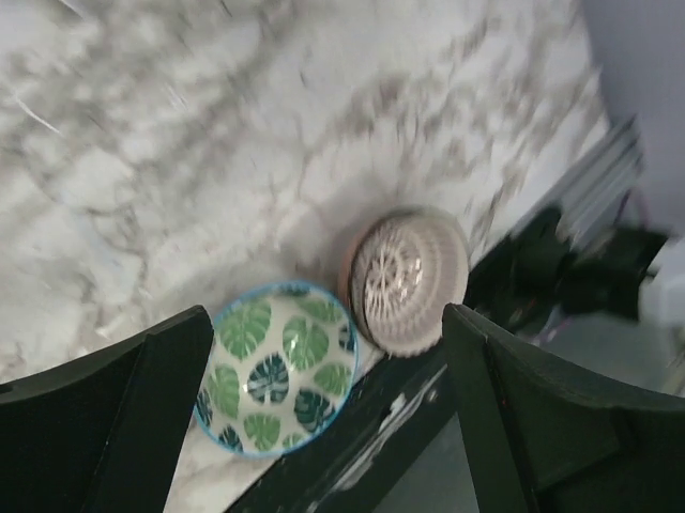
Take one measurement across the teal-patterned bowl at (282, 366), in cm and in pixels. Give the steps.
Real size ≈ 12.3 cm
Edges: (260, 456), (300, 281)
Size in pixels = √((300 - 260)² + (456 - 281)²) = 180 px
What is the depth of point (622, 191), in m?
0.61
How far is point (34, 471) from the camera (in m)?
0.07
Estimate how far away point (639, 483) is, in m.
0.06
